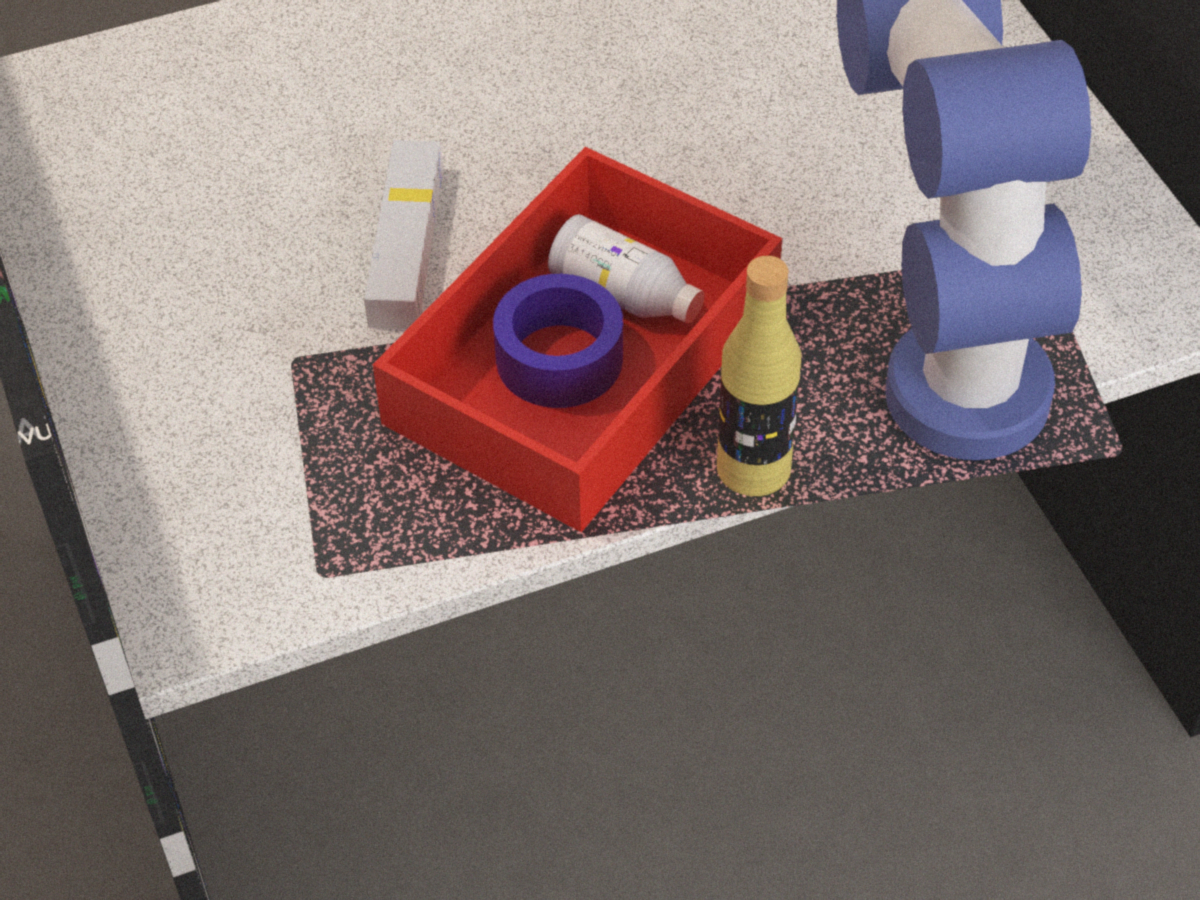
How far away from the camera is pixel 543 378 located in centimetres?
176.5

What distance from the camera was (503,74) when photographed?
205.4cm

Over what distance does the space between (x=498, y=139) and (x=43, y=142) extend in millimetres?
420

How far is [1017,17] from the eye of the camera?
2.096 m

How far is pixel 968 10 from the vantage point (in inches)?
67.54

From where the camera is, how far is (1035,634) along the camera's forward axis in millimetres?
2489

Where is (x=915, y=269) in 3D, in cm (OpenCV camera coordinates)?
(24.5, -14.0, 168.3)

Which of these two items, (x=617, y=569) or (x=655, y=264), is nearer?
(x=655, y=264)

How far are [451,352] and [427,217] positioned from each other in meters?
0.139

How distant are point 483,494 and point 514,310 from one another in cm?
16.2

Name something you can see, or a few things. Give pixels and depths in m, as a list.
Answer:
- box (404,234): 1.874 m
- bottle (759,387): 1.632 m

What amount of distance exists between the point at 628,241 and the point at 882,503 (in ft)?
2.849

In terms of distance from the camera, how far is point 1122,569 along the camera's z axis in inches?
95.95

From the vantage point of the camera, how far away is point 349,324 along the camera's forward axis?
1.859 m

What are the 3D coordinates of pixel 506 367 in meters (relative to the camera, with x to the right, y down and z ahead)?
(-0.077, -0.068, 1.785)

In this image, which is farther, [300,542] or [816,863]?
[816,863]

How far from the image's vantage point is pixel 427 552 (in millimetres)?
1707

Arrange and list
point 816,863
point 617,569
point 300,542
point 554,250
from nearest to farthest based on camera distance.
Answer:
point 300,542, point 554,250, point 816,863, point 617,569
